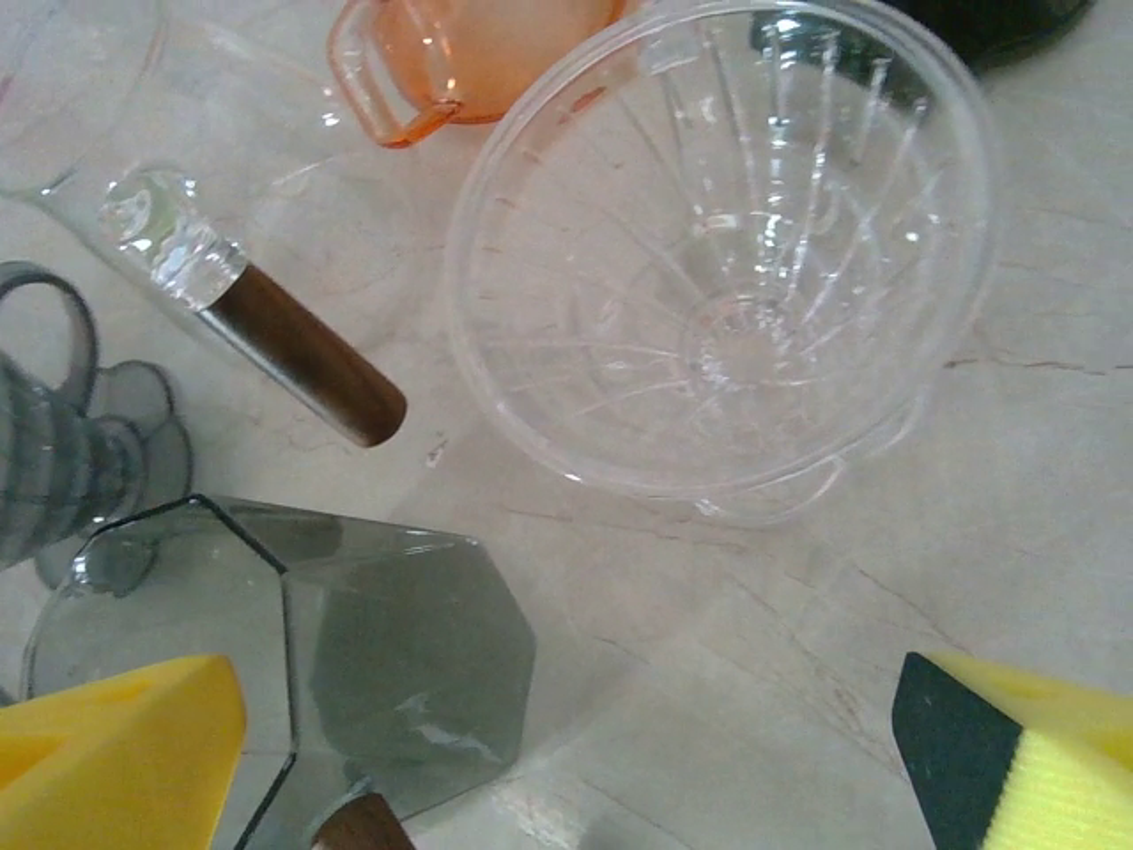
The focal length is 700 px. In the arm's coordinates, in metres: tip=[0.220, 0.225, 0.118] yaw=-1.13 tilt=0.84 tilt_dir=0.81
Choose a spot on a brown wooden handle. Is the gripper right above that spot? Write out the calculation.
Brown wooden handle: at (257, 317)
Going straight down, the gripper lands at: (717, 669)
Offset right in the picture ≈ -0.097 m
Offset up in the picture ≈ 0.088 m
Picture right, in the arm's axes = (cos(yaw), sin(yaw)) = (cos(-1.13), sin(-1.13)) = (0.427, -0.904)
Picture up, in the arm's axes = (-sin(yaw), cos(yaw)) = (0.904, 0.427)
Move = offset right × picture right + offset up × picture up = -0.097 × (0.427, -0.904) + 0.088 × (0.904, 0.427) = (0.038, 0.125) m
New position = tip + move = (0.220, 0.225) + (0.038, 0.125) = (0.258, 0.350) m
Distance to move = √(0.038² + 0.125²) = 0.131 m
Lined up (within 0.02 m)? 0.131 ≥ 0.02, so no
